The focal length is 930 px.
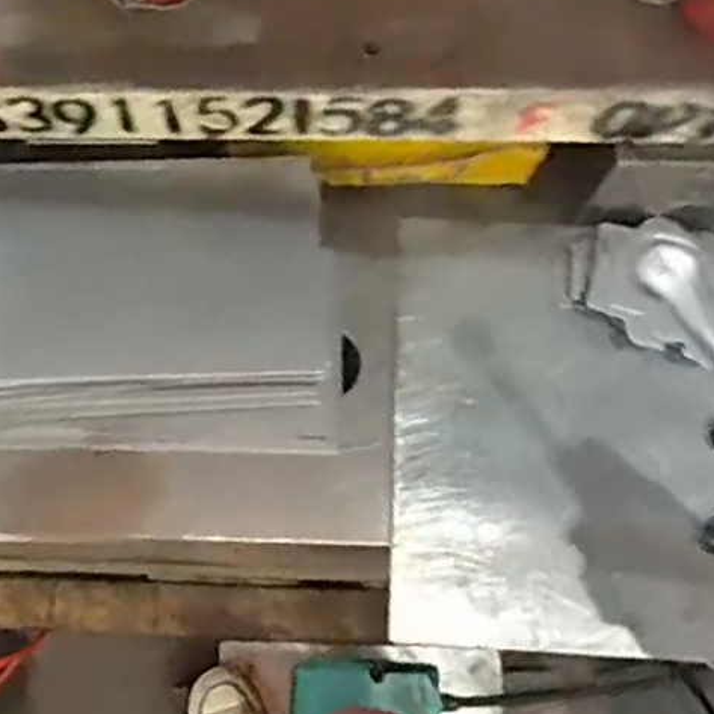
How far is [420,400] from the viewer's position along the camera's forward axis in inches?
22.36

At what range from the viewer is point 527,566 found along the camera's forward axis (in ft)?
1.805

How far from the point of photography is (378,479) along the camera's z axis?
546 mm

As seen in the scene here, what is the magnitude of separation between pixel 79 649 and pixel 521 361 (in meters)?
0.905

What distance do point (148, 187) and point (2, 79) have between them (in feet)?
0.319

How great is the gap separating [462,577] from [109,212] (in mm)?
291

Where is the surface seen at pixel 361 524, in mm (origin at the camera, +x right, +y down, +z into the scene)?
(1, 98, 545)

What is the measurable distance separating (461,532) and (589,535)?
0.240ft

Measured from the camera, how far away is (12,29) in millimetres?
477

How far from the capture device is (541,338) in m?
0.585

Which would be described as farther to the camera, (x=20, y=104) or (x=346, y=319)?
(x=346, y=319)

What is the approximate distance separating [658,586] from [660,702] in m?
0.834

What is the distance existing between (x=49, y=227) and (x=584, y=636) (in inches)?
14.87

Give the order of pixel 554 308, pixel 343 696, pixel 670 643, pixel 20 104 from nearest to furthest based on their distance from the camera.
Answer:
pixel 20 104 → pixel 670 643 → pixel 554 308 → pixel 343 696

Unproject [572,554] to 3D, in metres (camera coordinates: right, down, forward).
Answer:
(0.122, 0.114, 0.554)

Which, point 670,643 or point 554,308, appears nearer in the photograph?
point 670,643

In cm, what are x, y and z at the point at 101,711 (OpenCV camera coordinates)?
(-35.0, 48.6, 122.8)

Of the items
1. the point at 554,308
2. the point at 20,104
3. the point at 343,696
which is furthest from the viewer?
the point at 343,696

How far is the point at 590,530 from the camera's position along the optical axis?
55.7 cm

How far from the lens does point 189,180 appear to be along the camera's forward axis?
526 mm

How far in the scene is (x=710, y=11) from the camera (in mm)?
504

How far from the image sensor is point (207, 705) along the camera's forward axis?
1.213 m
